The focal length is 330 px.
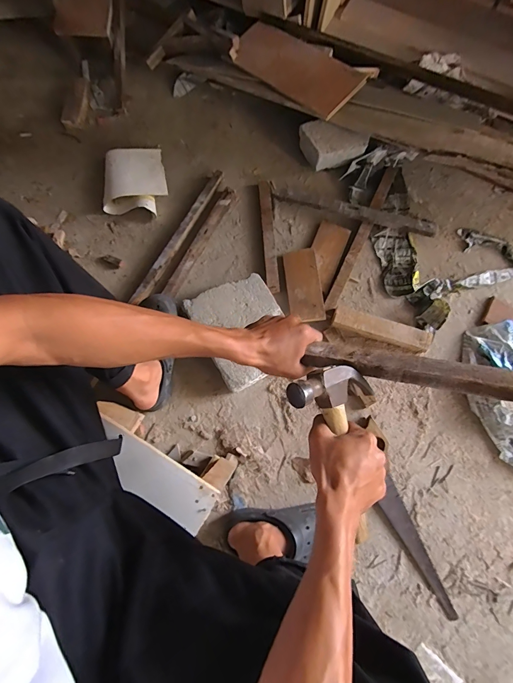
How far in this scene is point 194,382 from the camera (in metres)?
0.82

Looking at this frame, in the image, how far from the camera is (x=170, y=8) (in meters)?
1.17

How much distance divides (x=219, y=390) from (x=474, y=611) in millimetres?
715

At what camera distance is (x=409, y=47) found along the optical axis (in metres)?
1.05

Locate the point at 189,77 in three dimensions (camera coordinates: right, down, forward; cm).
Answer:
(-21.0, -83.6, 104.1)

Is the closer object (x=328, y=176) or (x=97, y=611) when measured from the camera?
(x=97, y=611)

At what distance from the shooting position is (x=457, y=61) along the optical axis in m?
1.01

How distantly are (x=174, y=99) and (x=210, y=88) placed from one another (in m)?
0.12

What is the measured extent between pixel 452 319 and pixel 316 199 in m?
0.48

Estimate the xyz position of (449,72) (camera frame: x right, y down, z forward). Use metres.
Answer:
(0.590, -0.822, 1.004)

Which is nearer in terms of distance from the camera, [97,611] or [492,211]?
[97,611]

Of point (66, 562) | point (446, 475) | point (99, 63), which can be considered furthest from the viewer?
point (99, 63)

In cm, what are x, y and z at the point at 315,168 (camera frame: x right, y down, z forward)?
(17.1, -50.0, 94.8)

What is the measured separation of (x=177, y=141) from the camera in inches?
39.53

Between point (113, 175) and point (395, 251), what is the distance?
0.80 meters

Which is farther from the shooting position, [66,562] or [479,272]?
[479,272]

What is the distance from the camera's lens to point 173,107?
3.395 feet

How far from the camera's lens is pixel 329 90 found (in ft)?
3.00

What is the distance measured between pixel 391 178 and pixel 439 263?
28.6 cm

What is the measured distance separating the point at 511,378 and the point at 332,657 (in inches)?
12.94

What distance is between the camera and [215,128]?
3.331 ft

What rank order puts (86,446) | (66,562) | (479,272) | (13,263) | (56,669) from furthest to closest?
(479,272), (86,446), (13,263), (66,562), (56,669)

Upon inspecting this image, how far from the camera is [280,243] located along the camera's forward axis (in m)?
0.91
